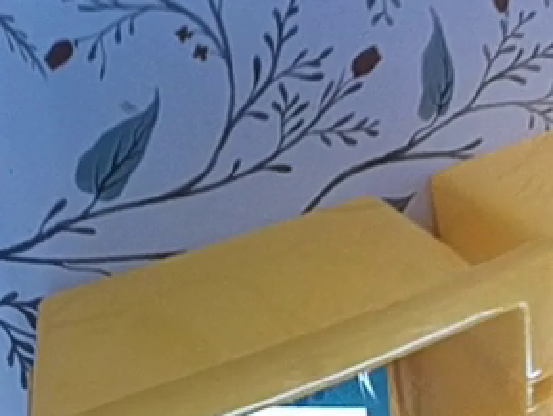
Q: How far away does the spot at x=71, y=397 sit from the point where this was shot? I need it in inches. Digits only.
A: 4.7
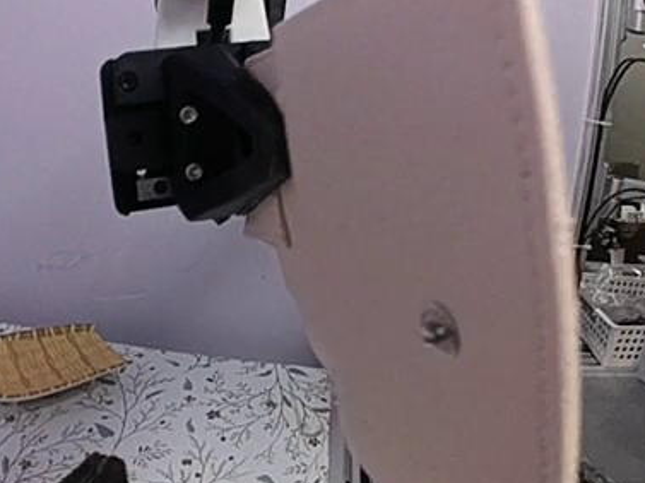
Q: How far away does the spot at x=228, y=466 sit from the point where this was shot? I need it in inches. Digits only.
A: 23.5
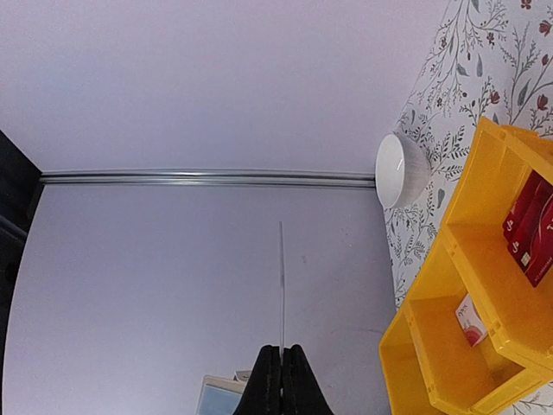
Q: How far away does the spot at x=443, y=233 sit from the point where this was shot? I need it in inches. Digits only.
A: 10.1
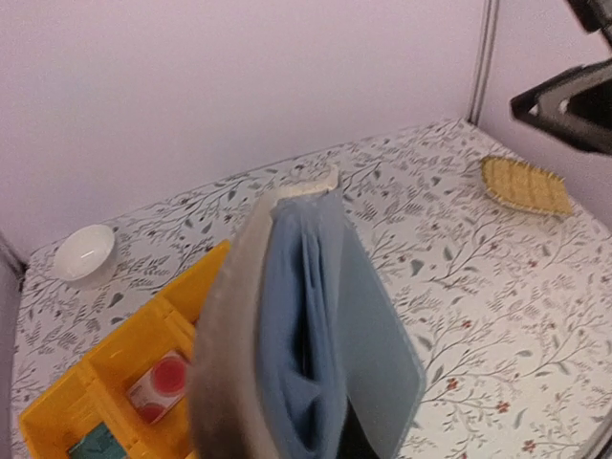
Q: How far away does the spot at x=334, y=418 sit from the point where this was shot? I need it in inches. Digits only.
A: 2.6
